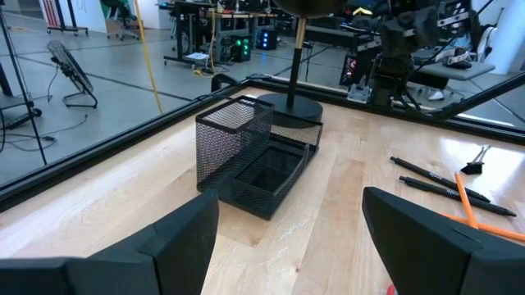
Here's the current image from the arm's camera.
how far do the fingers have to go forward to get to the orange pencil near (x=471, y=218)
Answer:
~18.6cm.
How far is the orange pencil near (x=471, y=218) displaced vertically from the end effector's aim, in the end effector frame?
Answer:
13.8cm down.
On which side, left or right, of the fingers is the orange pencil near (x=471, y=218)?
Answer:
Right.
